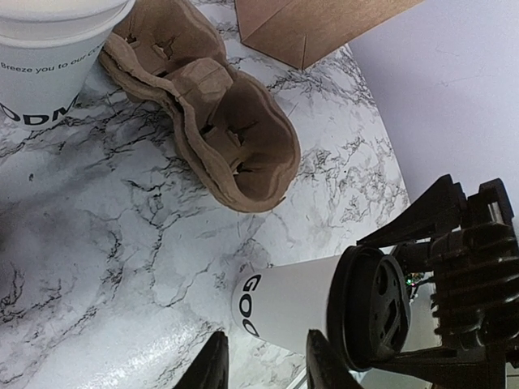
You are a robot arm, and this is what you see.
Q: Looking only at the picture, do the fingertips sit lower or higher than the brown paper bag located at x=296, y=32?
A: lower
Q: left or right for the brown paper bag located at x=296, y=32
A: right
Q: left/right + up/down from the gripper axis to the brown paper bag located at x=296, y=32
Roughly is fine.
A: 4 centimetres right and 15 centimetres up
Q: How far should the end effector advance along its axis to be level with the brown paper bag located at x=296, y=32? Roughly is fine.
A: roughly 29 centimetres
